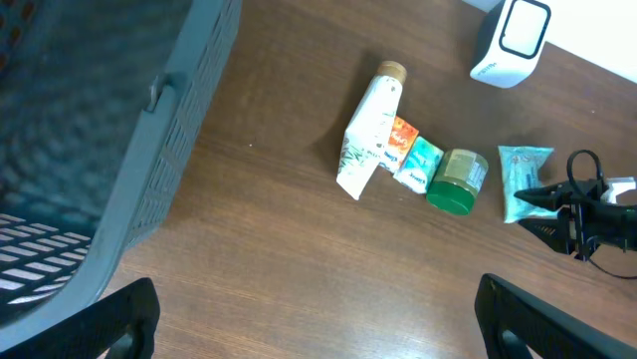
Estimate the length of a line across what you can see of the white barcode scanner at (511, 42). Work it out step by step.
Actual span ≈ 10.1 cm
Endpoints: (479, 35), (542, 49)
Apparent span = √((542 - 479)² + (49 - 35)²) = 65 px
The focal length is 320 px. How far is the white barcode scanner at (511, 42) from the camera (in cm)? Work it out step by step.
Depth = focal length · actual span / apparent span = 320 · 10.1 / 65 = 49.7 cm
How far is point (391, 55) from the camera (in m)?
0.540
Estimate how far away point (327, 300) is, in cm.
46.6
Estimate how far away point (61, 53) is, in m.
0.408
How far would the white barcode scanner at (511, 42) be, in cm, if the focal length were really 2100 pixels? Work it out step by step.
Depth = focal length · actual span / apparent span = 2100 · 10.1 / 65 = 326.3 cm
